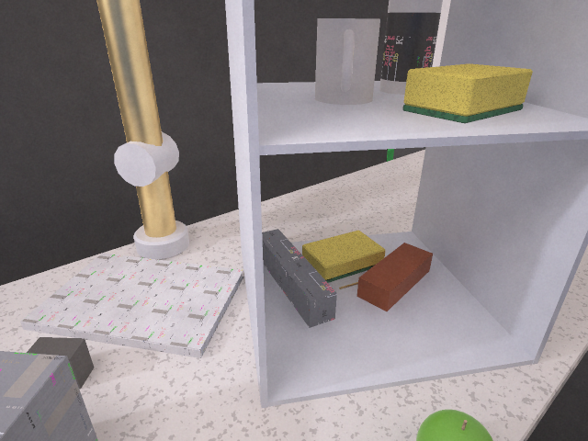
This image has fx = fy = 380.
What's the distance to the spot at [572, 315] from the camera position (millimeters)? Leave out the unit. 532
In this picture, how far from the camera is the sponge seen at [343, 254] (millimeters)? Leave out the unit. 596
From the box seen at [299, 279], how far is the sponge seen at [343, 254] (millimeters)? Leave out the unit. 111
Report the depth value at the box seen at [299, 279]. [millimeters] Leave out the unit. 513
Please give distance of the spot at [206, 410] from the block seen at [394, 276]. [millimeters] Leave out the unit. 299
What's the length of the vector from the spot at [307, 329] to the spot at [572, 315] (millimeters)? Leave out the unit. 373
